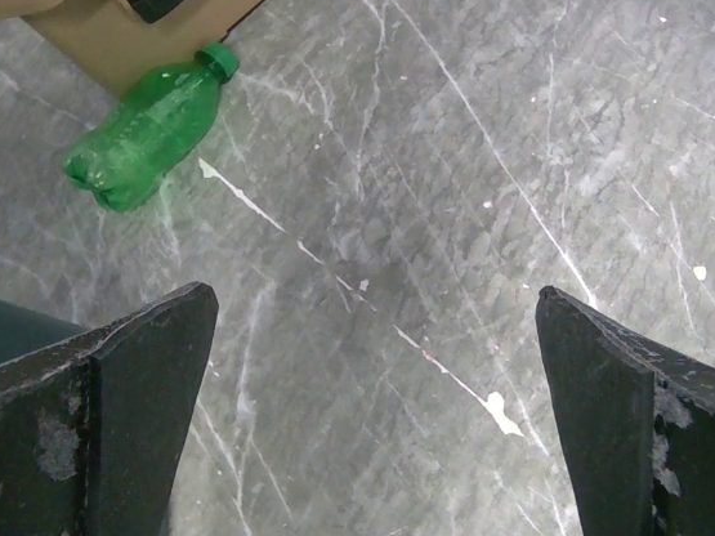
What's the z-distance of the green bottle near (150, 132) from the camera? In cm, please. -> The green bottle near (150, 132) sits about 41.7 centimetres away.
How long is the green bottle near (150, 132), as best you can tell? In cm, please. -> About 15.8 centimetres, I think.
